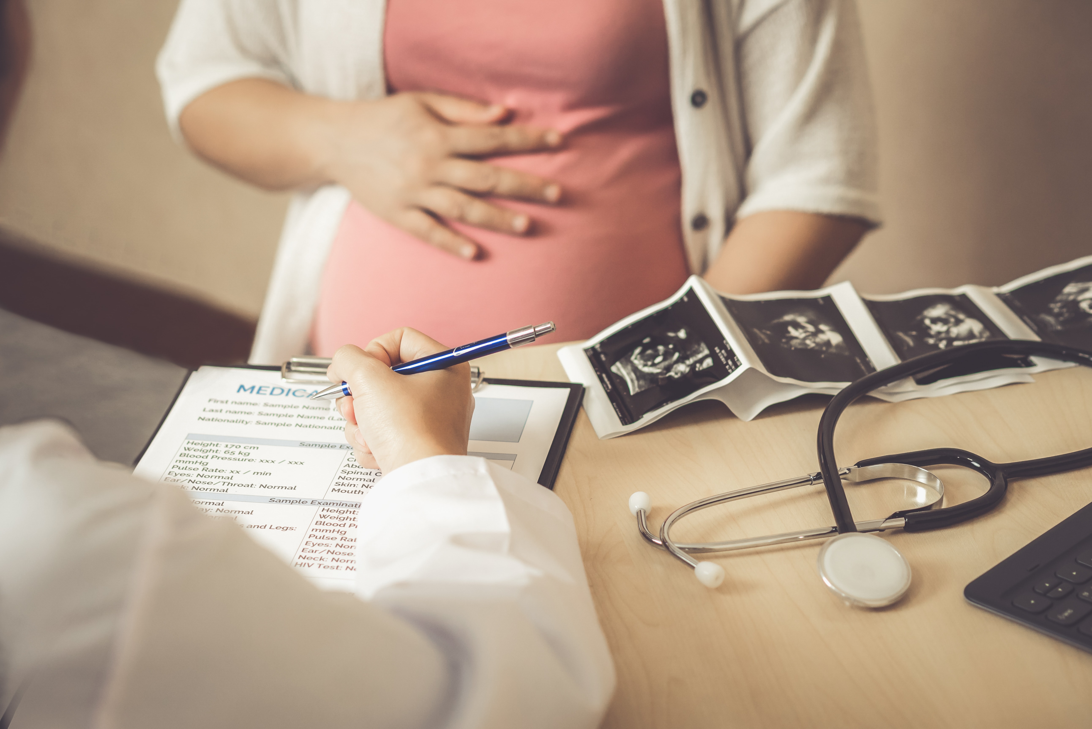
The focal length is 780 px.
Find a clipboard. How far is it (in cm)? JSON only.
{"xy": [477, 377], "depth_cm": 44.6}
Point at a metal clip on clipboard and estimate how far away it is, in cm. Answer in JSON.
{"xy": [320, 365], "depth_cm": 44.7}
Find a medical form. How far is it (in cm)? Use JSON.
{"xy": [316, 465], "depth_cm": 39.5}
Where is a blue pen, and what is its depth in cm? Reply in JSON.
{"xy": [453, 356], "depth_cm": 38.5}
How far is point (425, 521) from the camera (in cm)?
30.0
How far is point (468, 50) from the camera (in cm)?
57.8
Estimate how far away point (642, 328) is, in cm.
47.0
